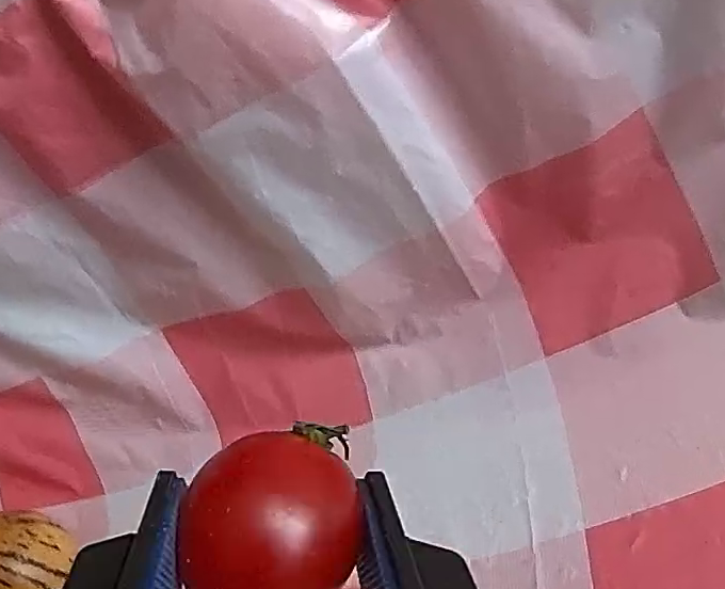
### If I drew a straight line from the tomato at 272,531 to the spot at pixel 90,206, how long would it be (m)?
0.120

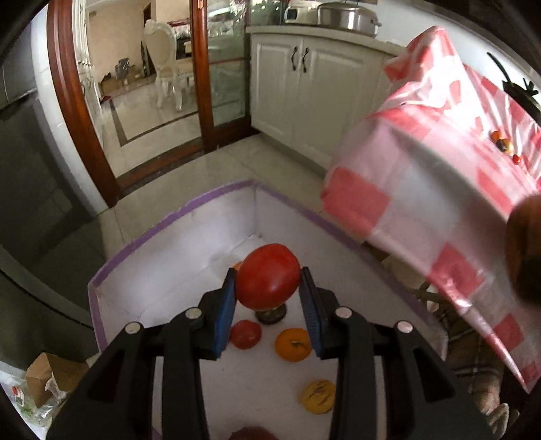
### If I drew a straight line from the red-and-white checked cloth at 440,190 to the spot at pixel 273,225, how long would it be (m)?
0.214

